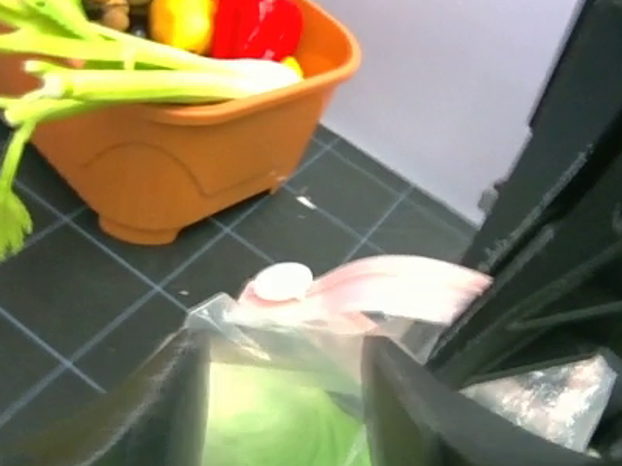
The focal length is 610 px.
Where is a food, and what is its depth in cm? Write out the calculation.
Pixel: (257, 24)
Edges: (214, 20), (301, 22)
Span in pixels = √((301 - 214)² + (22 - 20)²) = 87 px
Actual span ≈ 8.1 cm
Distance from the camera = focal length · actual span / span in pixels = 610 · 8.1 / 87 = 56.8 cm
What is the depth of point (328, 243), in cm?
63.5
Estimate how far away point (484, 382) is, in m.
0.185
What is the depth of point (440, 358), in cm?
16.6
